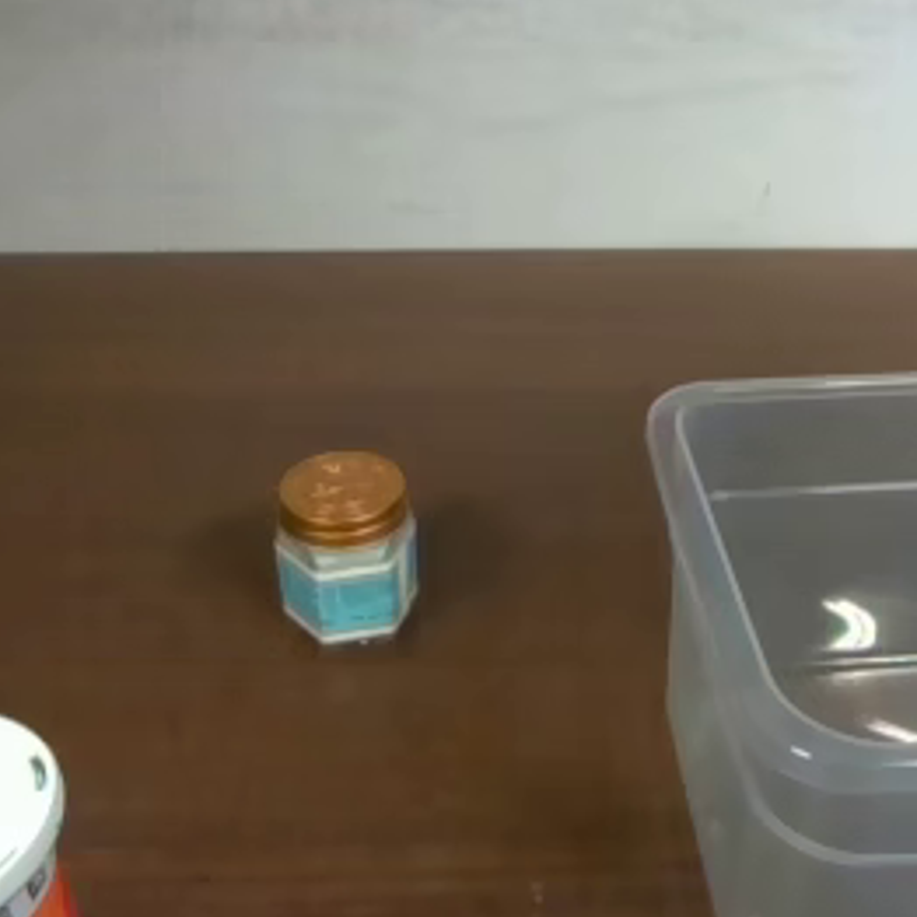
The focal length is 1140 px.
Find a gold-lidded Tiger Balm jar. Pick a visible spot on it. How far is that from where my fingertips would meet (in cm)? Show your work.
Where the fingertips would meet: pixel (480, 853), depth ≈ 9.5 cm
Gold-lidded Tiger Balm jar: pixel (344, 551), depth ≈ 34.0 cm
Forward = object depth − fingertip depth = 34.0 − 9.5 = 24.5 cm
Right of the fingertips ≈ -4.3 cm
Down from the fingertips ≈ -0.4 cm
Straight-line distance = √(forward² + right² + down²) = √(24.5² + (-4.3)² + (-0.4)²) = 24.9 cm
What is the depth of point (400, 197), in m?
0.60
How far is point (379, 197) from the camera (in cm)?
60.4
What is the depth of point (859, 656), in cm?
34.9
